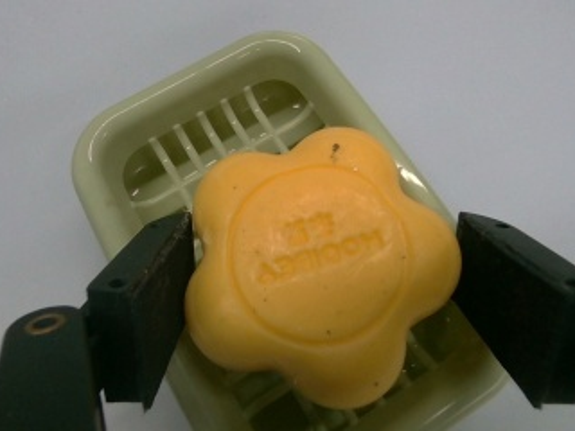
What is the distance between the camera and the slatted soap dish at (162, 135), in centimetres?
12.5 centimeters
How far away does the spot at pixel (509, 67) sit from the point where this was shot, in centimetres?
15.6 centimeters
How far does the camera sit from the orange flower-shaped soap at (324, 264), in centimetres?
7.0 centimeters
